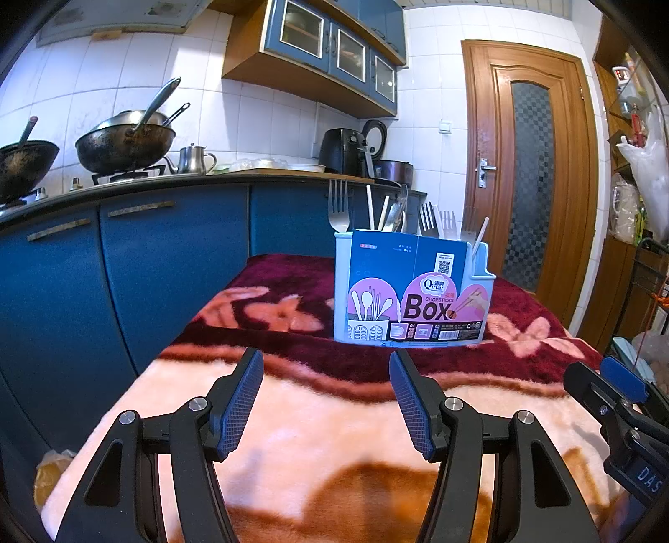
Is the spot at <438, 328> more distant from the camera than 47 cm? Answer yes or no.
No

Can you tell me which is farther away, the spot at <160, 382> or the spot at <244, 447>?
The spot at <160, 382>

Find the real distance, not the image one, between the spot at <218, 267> and the spot at <160, 382>.
About 45 cm

What's the z-distance of the spot at <297, 468> from the camera?
About 13 cm

